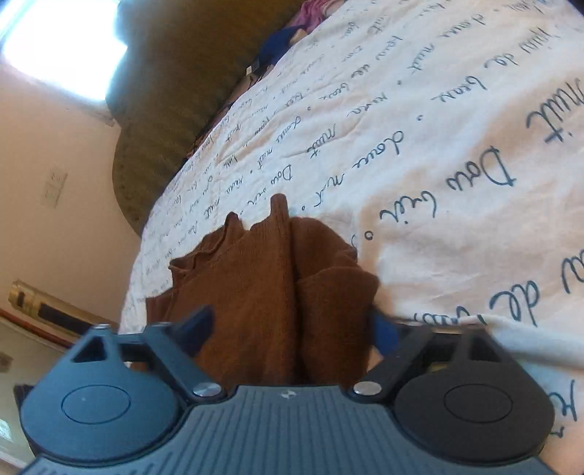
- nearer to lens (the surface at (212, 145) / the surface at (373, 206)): the surface at (373, 206)
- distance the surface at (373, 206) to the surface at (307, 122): 0.167 m
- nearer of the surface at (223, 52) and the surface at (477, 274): the surface at (477, 274)
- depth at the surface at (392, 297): 0.124 m
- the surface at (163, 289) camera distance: 0.462 m
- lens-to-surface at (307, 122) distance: 0.277 m
